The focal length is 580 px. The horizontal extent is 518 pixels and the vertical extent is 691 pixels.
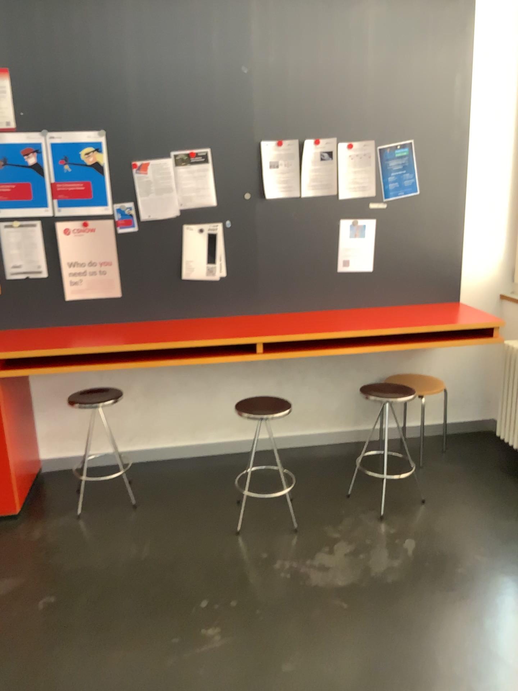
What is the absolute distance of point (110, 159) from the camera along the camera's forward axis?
122 inches

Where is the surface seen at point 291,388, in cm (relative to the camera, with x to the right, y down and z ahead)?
(21, 32, 362)

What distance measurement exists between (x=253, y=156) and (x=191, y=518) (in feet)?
6.42

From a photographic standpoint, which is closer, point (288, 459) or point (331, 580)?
point (331, 580)

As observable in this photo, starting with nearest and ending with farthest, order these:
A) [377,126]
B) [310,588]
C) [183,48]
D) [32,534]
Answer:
1. [310,588]
2. [32,534]
3. [183,48]
4. [377,126]

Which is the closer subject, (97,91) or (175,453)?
(97,91)

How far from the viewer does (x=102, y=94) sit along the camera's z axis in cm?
300

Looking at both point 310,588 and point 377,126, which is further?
point 377,126

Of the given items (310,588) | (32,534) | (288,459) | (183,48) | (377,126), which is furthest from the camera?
(288,459)

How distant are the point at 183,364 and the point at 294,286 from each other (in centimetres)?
85

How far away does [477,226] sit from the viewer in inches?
139

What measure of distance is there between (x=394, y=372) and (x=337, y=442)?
0.58m

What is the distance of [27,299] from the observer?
3.19m

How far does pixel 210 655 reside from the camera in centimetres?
205

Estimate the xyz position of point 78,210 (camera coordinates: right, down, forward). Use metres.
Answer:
(-0.97, -0.69, 3.11)

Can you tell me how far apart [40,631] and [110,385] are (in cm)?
153

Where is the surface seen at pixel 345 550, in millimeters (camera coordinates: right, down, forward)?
(396, 964, 2615)

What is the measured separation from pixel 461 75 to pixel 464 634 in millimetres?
2815

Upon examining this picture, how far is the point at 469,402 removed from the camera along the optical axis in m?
3.82

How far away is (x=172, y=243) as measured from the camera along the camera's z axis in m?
3.23

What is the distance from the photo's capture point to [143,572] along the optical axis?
8.19 feet

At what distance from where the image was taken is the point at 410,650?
2.03m

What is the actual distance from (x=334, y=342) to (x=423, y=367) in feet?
3.36
